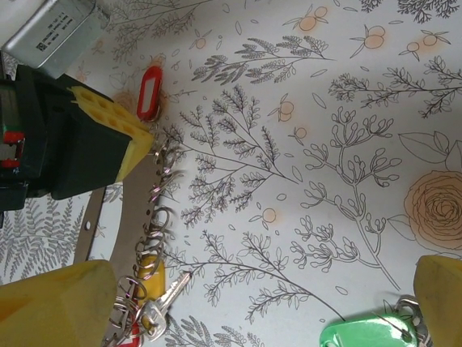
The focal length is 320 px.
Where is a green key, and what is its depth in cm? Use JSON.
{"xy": [378, 330], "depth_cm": 15.3}
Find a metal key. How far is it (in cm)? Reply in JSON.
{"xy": [154, 310], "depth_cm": 21.8}
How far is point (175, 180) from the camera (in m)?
0.236
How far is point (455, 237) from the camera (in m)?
0.152
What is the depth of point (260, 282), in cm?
19.1
